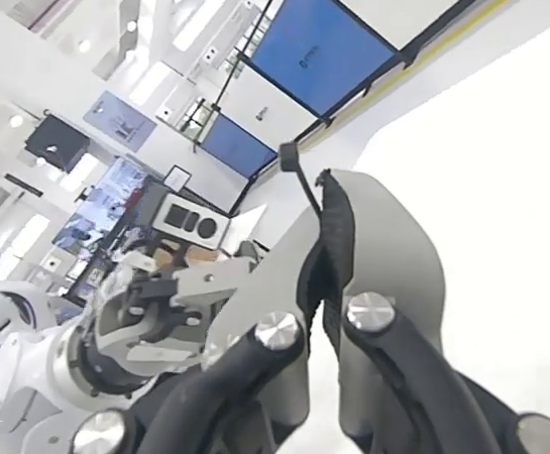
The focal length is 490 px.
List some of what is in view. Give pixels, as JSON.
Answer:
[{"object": "black zip tie", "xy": [306, 179]}]

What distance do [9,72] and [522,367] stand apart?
5764 mm

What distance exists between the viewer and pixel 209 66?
22.143ft

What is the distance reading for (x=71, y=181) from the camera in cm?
593.4

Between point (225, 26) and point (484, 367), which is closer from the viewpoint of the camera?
point (484, 367)

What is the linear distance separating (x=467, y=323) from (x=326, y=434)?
6.35 inches

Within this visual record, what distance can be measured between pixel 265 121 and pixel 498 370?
4.71 m

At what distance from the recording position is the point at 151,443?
69 mm

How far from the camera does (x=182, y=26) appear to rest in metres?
6.72

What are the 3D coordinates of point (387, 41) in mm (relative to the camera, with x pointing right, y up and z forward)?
(828, 1311, 3073)

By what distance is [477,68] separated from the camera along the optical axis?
2.03m

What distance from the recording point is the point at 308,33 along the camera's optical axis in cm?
339.5

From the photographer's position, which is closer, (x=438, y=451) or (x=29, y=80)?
(x=438, y=451)

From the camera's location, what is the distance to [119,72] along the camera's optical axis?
687.8 centimetres

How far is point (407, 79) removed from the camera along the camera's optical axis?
2857mm

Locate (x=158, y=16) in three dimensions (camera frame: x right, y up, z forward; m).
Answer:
(-1.593, 3.092, 6.761)

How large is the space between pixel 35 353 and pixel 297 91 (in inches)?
157.72
